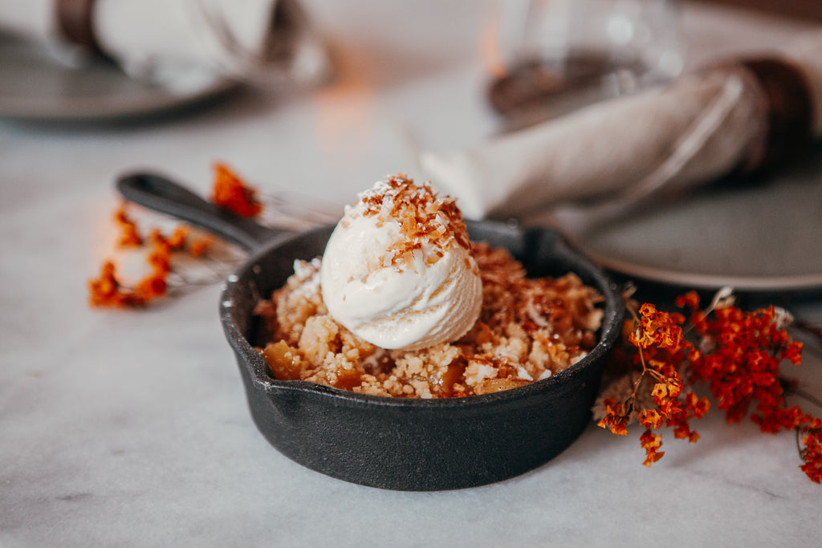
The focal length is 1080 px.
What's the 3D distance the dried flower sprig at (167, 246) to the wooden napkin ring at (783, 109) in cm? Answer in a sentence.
I'd say 27.3 centimeters.
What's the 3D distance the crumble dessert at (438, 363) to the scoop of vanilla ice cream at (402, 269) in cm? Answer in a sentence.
I'd say 3.3 centimeters.
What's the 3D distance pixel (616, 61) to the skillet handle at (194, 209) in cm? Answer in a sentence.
I'd say 29.9 centimeters.
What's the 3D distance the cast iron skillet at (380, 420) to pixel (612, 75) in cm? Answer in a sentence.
I'd say 34.6 centimeters.
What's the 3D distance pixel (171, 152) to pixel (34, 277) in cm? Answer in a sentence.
I'd say 13.1 centimeters.
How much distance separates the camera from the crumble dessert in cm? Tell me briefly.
Roughly 34.7 centimeters from the viewpoint.
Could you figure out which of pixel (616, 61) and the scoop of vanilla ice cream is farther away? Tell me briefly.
Pixel (616, 61).
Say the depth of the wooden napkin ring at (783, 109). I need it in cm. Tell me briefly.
Approximately 47.2 centimeters.
